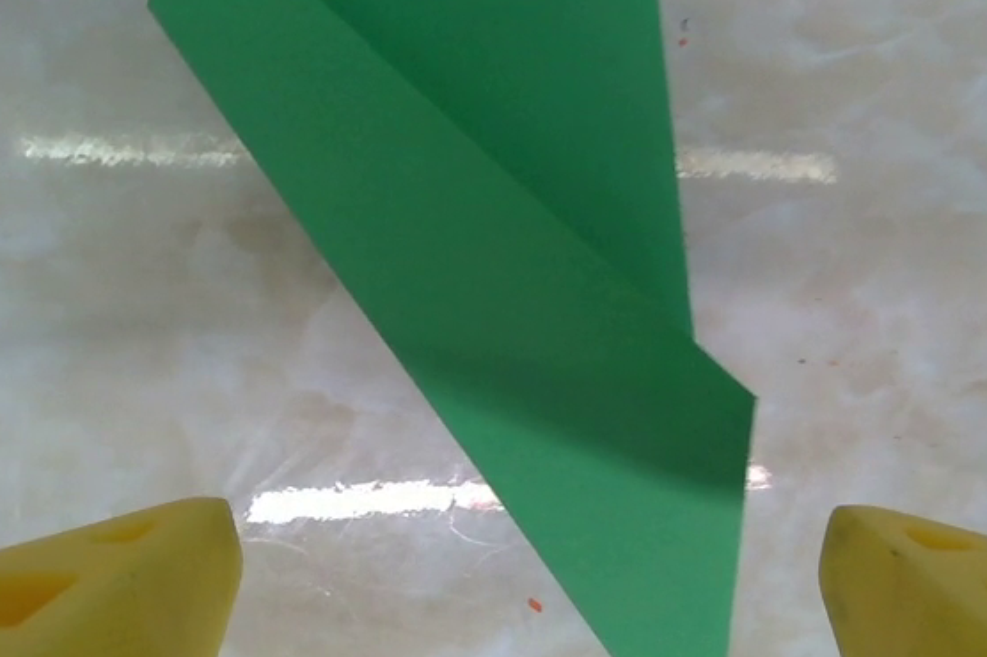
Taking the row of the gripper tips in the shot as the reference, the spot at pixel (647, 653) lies below it.
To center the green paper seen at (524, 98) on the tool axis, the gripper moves 2 mm to the left and 48 mm up.
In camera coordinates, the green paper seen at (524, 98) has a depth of 117 mm.
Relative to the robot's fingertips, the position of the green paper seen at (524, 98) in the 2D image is higher.
